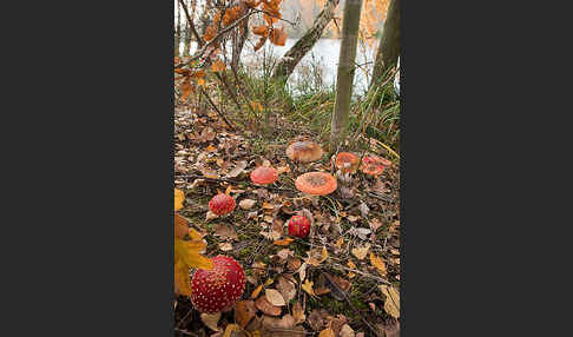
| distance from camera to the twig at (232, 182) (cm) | 107.9 |
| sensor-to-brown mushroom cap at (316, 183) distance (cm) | 105.1 |
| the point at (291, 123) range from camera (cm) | 120.2 |
